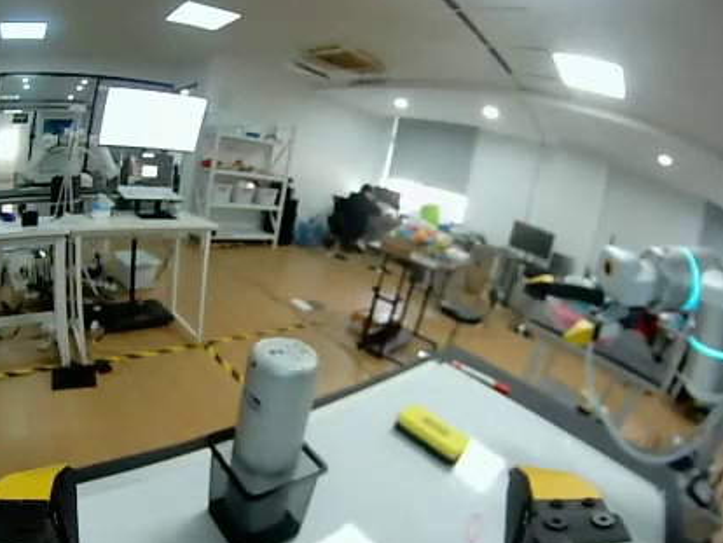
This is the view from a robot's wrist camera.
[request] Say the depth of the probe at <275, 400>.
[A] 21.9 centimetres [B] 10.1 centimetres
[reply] [A] 21.9 centimetres
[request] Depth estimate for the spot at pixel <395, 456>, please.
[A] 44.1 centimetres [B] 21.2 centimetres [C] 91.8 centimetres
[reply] [A] 44.1 centimetres
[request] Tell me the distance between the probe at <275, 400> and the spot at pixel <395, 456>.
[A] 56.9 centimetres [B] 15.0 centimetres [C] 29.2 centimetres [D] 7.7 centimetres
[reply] [C] 29.2 centimetres
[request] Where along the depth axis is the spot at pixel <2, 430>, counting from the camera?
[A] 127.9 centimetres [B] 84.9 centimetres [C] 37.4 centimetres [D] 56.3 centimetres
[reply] [B] 84.9 centimetres
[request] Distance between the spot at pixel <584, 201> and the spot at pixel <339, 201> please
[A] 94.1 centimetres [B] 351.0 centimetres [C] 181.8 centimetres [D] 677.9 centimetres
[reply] [B] 351.0 centimetres
